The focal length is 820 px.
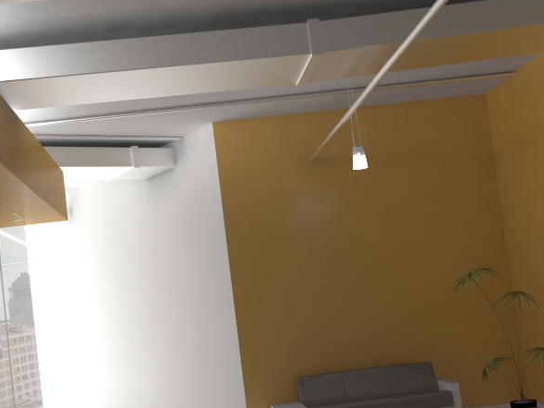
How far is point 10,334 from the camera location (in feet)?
29.0

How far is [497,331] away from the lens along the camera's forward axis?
11925 millimetres

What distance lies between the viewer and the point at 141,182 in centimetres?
1368

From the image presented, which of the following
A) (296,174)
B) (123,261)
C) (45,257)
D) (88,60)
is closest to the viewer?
(88,60)

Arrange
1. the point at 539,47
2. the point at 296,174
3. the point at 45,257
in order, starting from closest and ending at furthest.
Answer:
1. the point at 539,47
2. the point at 296,174
3. the point at 45,257

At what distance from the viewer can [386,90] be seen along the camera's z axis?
37.5 ft

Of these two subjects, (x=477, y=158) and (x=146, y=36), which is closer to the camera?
(x=146, y=36)

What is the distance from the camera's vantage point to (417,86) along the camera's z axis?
37.4 feet

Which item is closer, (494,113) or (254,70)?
(254,70)

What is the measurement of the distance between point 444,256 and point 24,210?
5.95m

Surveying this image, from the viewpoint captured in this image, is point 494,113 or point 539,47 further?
point 494,113

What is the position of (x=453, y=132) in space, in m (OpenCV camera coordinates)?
(2.64, -1.03, 12.26)

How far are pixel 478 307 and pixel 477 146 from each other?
2.36m

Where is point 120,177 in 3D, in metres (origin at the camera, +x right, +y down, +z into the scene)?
(-2.44, -0.42, 13.09)

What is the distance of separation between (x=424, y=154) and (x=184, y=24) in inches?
213

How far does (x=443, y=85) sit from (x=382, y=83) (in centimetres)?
106

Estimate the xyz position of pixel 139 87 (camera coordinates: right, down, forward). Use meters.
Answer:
(-1.29, -1.13, 7.96)

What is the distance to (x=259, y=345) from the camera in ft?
37.8

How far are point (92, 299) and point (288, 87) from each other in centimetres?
693

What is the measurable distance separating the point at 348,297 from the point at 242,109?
3.06 metres

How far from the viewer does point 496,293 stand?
11999mm

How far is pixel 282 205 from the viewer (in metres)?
11.8

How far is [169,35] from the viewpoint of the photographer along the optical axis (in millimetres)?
7485
